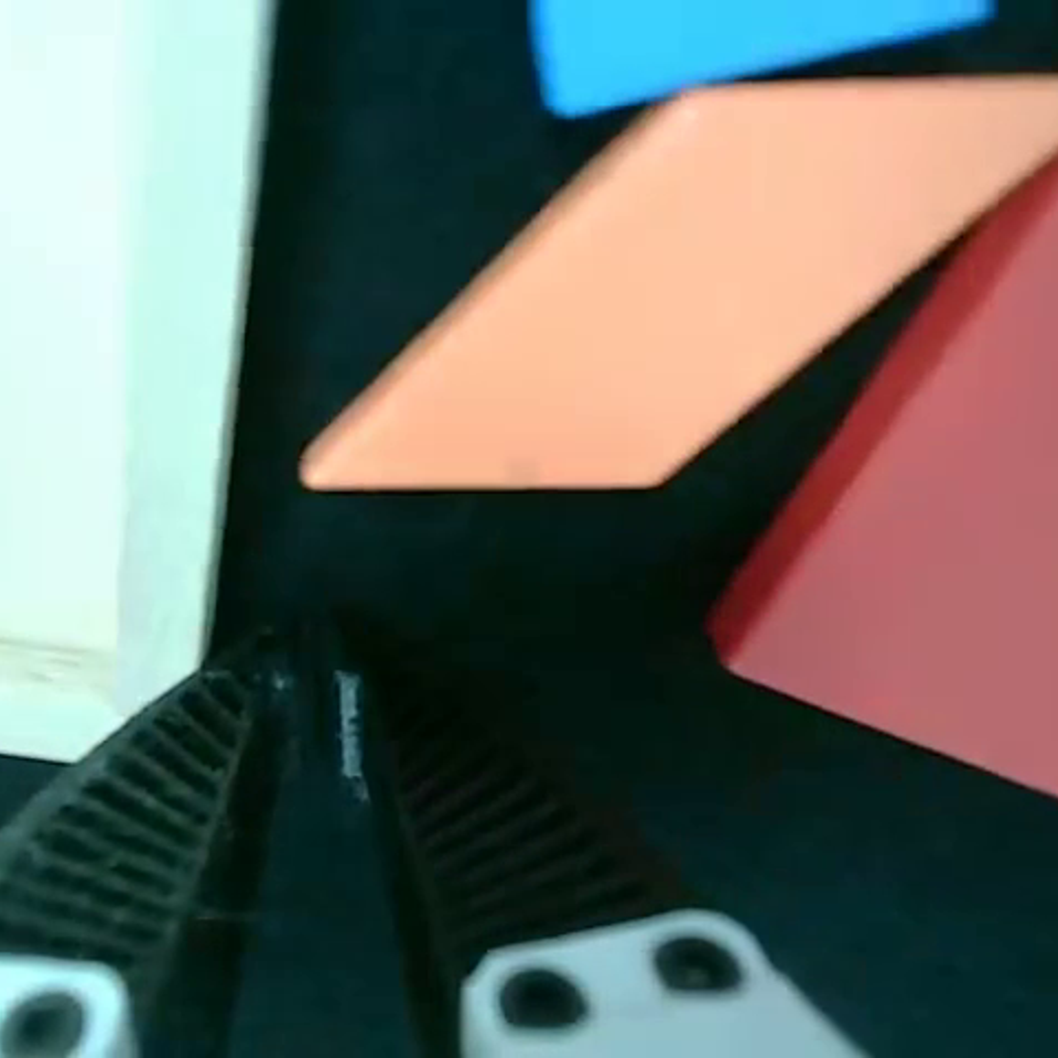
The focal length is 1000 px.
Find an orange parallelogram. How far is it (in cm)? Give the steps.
Position in the image: (686, 289)
Edges: (599, 155), (783, 380)
Size in pixels = sqrt((783 - 599)**2 + (380 - 155)**2) = 291 px
Physical size ~ 2.8 cm
Depth = focal length * physical size / size in pixels = 1000 * 2.8 / 291 = 9.6 cm
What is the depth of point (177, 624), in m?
0.11
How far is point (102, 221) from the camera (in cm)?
9.5
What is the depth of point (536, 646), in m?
0.12
